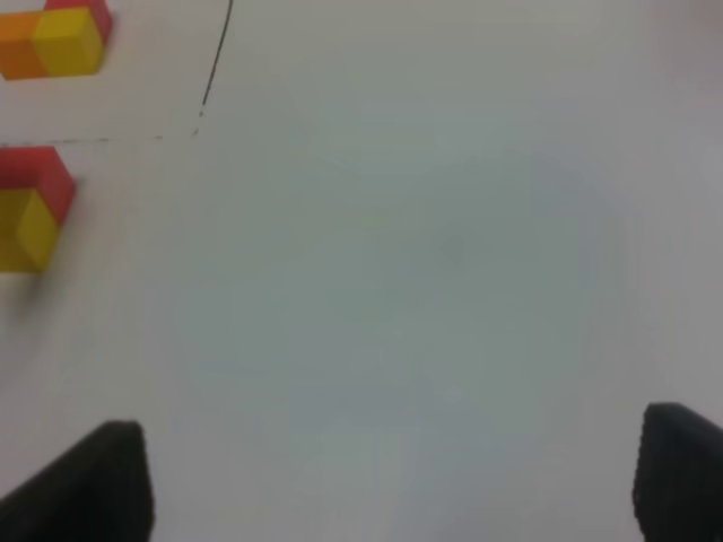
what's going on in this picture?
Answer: a gripper's dark fingertips are over a mostly empty pale surface, with some red, yellow and orange blocks off to the left.
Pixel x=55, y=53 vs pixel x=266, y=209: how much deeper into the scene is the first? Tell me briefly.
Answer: Pixel x=55, y=53 sits deeper in the scene than pixel x=266, y=209, by 0.074 m.
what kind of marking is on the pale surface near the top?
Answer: there's a thin dark line that breaks up into dashes.
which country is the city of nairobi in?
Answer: nairobi is in kenya.
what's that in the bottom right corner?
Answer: it's a dark, blurry fingertip of the gripper.
